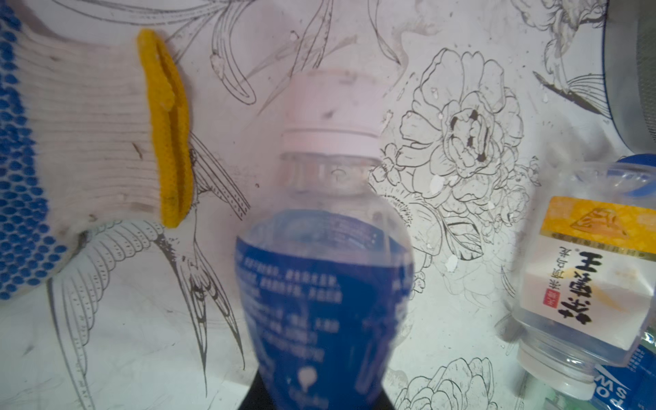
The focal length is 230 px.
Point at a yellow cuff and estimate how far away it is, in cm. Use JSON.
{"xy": [167, 97], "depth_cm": 9.3}
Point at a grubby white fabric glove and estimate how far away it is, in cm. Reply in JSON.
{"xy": [96, 164], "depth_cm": 9.3}
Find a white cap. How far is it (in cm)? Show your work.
Location: (572, 382)
Edge pixels: (548, 384), (559, 362)
Apparent size = √((559 − 548)² + (384 − 362)²) = 25 px
True size ≈ 1.7 cm
Distance from the camera = focal length × true size / apparent size = 230 × 1.7 / 25 = 15.6 cm
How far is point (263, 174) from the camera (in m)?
0.122
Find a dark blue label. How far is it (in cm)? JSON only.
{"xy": [308, 312], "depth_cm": 6.6}
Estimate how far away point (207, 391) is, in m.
0.124
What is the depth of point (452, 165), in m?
0.161
